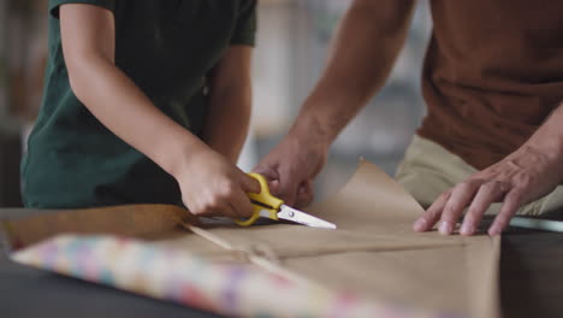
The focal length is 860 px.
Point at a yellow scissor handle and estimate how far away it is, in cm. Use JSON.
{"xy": [262, 200], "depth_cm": 92.4}
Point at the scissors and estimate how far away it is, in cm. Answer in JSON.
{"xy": [277, 208], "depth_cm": 91.8}
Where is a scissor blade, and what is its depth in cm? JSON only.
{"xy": [303, 218], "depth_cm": 90.3}
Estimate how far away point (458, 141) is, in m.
1.199
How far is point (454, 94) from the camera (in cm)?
121.5
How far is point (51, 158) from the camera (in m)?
1.092
